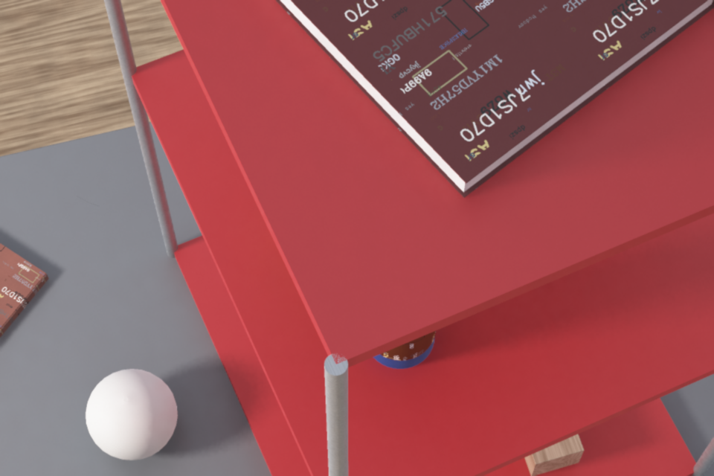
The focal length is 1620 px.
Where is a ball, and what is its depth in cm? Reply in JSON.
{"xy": [132, 414], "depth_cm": 123.8}
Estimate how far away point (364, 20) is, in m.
0.755
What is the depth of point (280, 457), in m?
1.285
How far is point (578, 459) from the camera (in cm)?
127.4
